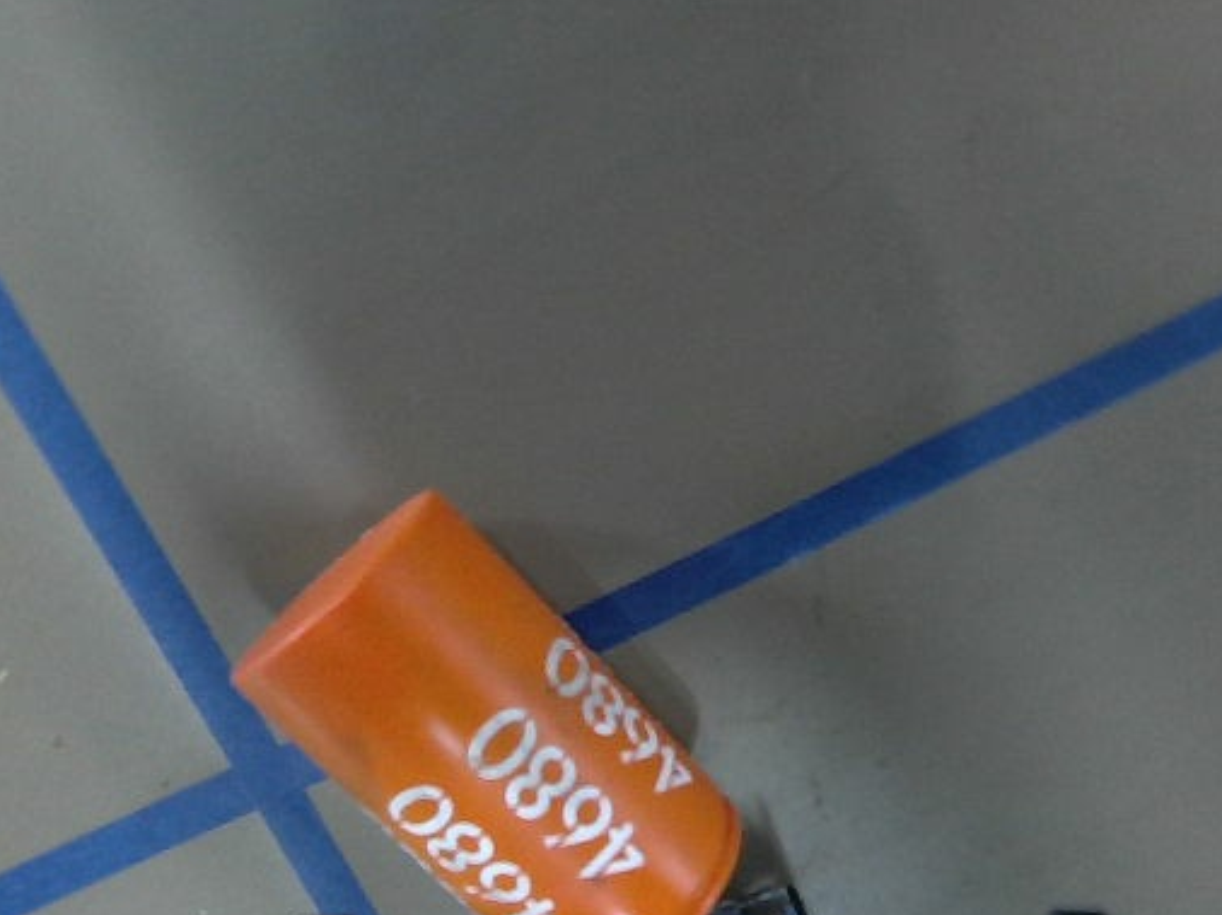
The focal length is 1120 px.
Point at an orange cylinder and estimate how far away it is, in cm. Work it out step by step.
Position in the image: (428, 679)
Opposite edges: (409, 851), (599, 662)
Size in pixels = √((599 - 409)² + (851 - 662)²) = 268 px
Actual size ≈ 4.3 cm
Depth = focal length × actual size / size in pixels = 1120 × 4.3 / 268 = 18.0 cm
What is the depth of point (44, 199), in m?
0.19
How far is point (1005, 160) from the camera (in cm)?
20.0
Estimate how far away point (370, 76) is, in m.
0.19
